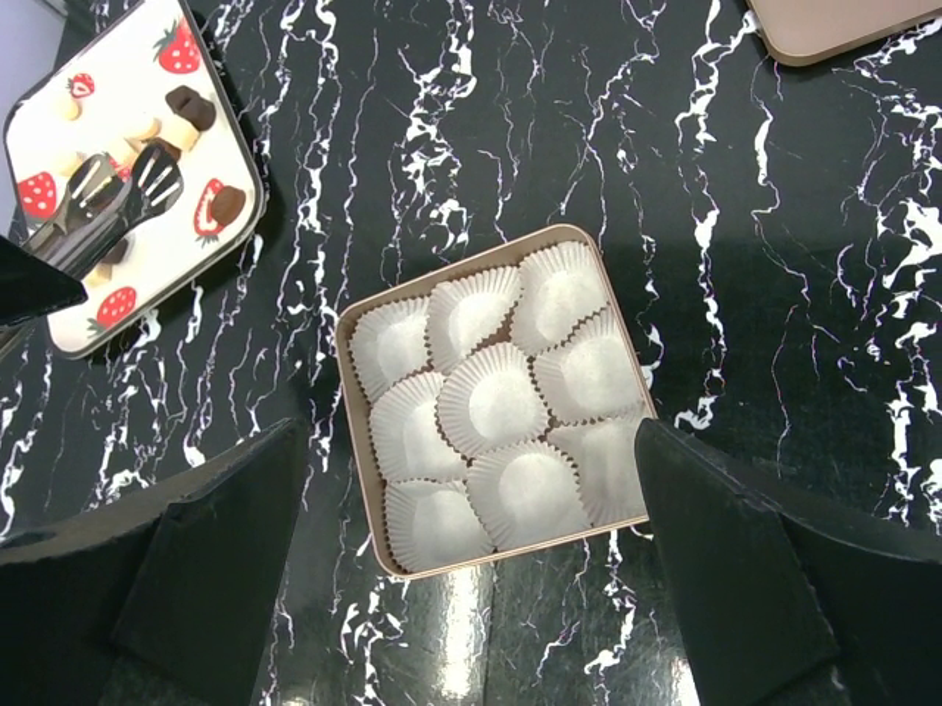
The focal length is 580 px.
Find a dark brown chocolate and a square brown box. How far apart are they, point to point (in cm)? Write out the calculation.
Dark brown chocolate: pixel (227, 205), depth ~ 52.2 cm
Square brown box: pixel (508, 253), depth ~ 38.3 cm
Gap across the image ~ 25.8 cm
Depth gap = 52.2 - 38.3 = 13.9 cm
Straight-line distance = sqrt(gap across the image**2 + depth gap**2) = sqrt(25.8**2 + 13.9**2) = 29.3 cm
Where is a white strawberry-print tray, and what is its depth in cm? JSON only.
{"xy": [149, 55], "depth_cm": 61.0}
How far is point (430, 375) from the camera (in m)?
0.40
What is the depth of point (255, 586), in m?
0.11
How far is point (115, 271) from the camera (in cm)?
55.5
